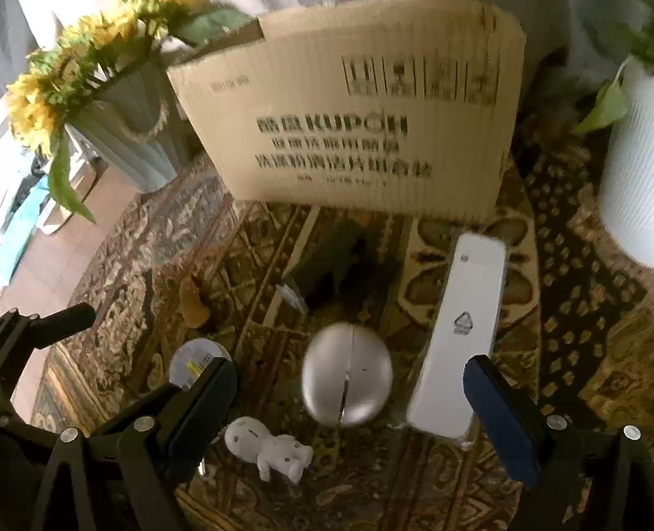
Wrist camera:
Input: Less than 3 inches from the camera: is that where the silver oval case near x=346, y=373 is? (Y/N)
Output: N
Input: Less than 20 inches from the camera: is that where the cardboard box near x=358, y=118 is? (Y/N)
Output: Y
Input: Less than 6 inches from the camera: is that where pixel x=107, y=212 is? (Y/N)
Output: N
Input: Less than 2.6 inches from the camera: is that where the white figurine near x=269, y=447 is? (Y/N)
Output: N
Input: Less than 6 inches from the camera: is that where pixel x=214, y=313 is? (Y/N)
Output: N
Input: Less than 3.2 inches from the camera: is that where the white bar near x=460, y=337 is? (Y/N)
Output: N
